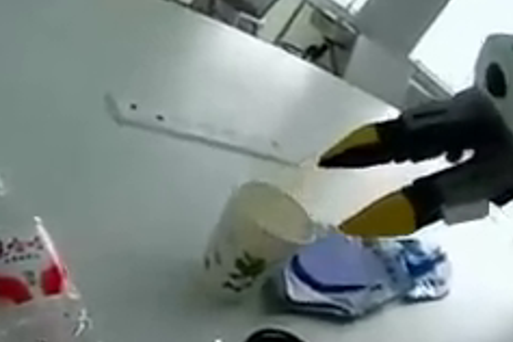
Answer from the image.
<question>If I push the blue-and-white packet at (360, 271) from its right side, will it move toward the centre or away from the centre of the photo?
(A) away from the centre
(B) toward the centre</question>
<answer>B</answer>
<question>Counting items across the picture from one side, which side, right or left, should you count from for the white power strip to be counted before the blue-and-white packet at (360, 271)?
(A) left
(B) right</question>
<answer>A</answer>
